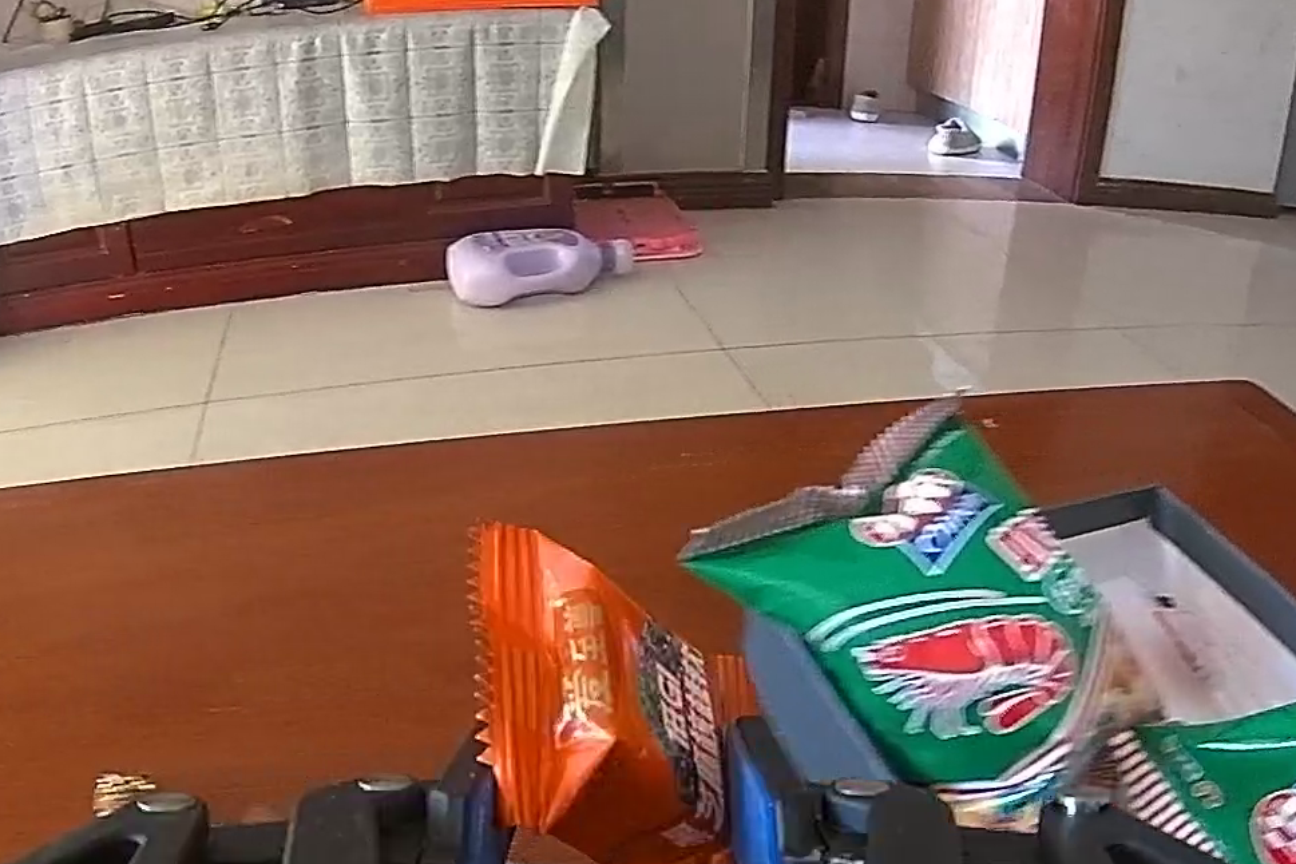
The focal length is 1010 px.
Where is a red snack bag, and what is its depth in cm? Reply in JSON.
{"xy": [601, 714], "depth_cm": 12.2}
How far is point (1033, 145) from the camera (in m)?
2.657
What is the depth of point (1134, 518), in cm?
34.3
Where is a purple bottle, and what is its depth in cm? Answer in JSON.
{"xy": [496, 268], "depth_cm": 168.3}
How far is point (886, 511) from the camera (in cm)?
25.3
